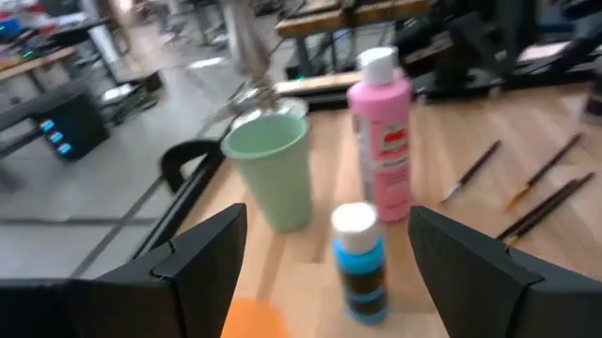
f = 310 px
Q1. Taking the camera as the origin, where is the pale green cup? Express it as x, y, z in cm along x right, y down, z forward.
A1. (-4.4, -3.0, 32.7)

